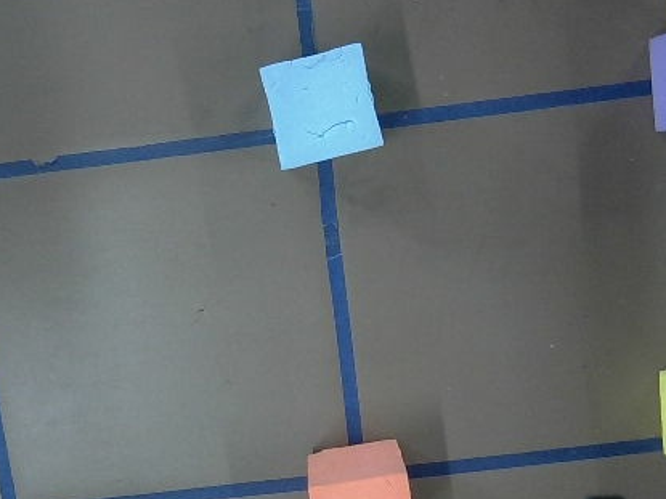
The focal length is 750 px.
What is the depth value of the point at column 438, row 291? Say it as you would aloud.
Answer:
four hundred ninety-eight millimetres
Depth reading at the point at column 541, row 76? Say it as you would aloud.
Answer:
four hundred eighty-two millimetres
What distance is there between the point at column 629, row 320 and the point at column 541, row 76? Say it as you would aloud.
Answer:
one hundred seventy-one millimetres
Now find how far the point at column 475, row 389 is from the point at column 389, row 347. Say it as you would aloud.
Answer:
sixty-five millimetres
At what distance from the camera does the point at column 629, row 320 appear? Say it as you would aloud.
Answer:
five hundred four millimetres
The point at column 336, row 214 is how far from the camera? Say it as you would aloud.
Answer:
four hundred ninety-one millimetres
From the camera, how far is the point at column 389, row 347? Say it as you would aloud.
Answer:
five hundred three millimetres
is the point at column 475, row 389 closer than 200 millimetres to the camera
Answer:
no
